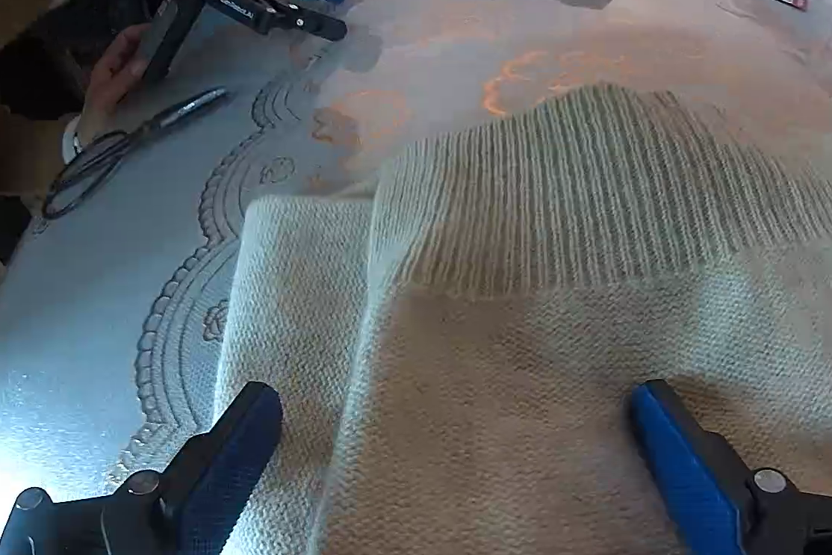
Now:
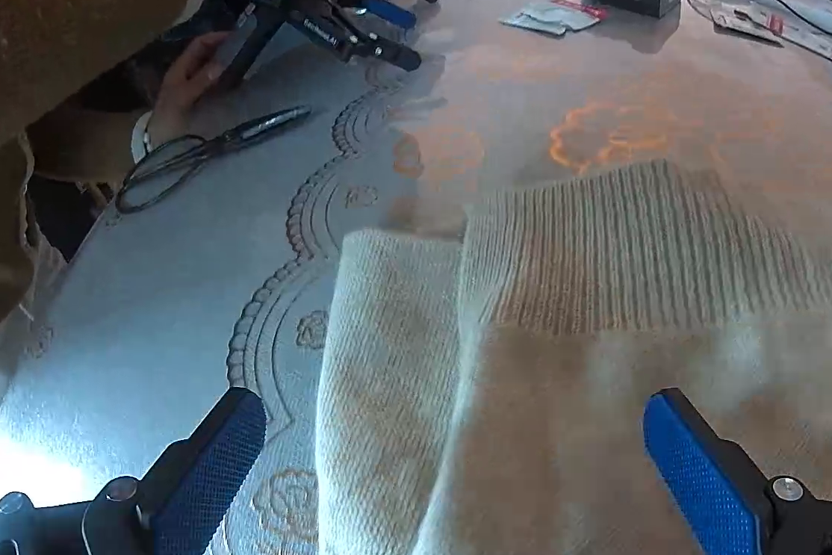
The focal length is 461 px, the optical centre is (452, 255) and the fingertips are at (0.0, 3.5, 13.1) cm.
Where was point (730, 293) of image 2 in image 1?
[703, 232]
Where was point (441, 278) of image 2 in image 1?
[350, 243]
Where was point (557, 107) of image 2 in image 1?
[493, 63]
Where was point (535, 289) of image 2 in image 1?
[453, 242]
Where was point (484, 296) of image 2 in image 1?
[393, 255]
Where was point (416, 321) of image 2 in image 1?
[322, 297]
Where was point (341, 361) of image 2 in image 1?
[237, 350]
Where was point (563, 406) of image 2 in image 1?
[491, 384]
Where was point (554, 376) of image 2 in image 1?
[479, 348]
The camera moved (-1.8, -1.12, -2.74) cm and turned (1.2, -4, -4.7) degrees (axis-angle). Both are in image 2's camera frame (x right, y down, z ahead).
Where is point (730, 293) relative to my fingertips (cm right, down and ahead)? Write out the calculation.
Match in image 1: (703, 232)
Lens distortion: too large to triangulate
Depth ≈ 16.3 cm
Right of the camera ≈ 11.4 cm
Down from the camera ≈ 1.6 cm
Offset = (right, down, depth) − fingertips = (11.4, 1.6, 16.3) − (0.0, 3.5, 13.1) = (11.4, -1.9, 3.2) cm
Between the fingers? no
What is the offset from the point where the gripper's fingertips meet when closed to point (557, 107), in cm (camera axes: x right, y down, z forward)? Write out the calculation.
Match in image 1: (493, 63)
Lens distortion: too large to triangulate
Depth ≈ 28.6 cm
Right of the camera ≈ 6.9 cm
Down from the camera ≈ -9.7 cm
Offset = (right, down, depth) − fingertips = (6.9, -9.7, 28.6) − (0.0, 3.5, 13.1) = (6.9, -13.2, 15.5) cm
Between the fingers? no
